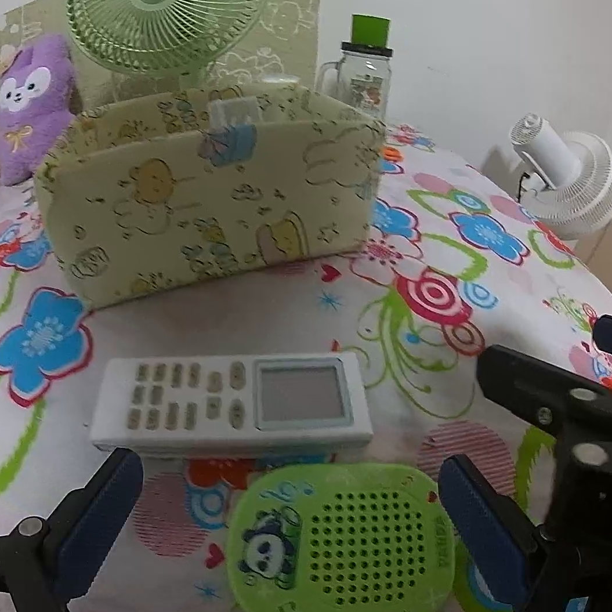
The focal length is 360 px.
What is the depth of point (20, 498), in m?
0.13
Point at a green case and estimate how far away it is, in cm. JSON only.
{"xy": [341, 547], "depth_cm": 12.2}
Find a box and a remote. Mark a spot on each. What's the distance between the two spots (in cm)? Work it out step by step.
Box: at (202, 187), depth ≈ 16.7 cm
Remote: at (231, 402), depth ≈ 14.9 cm
Offset across the image ≈ 10.7 cm
Depth offset = 16.7 - 14.9 = 1.8 cm
Straight-line distance = √(offset across the image² + depth offset²) = √(10.7² + 1.8²) = 10.9 cm
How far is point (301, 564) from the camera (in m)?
0.12
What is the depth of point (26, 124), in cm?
30.8
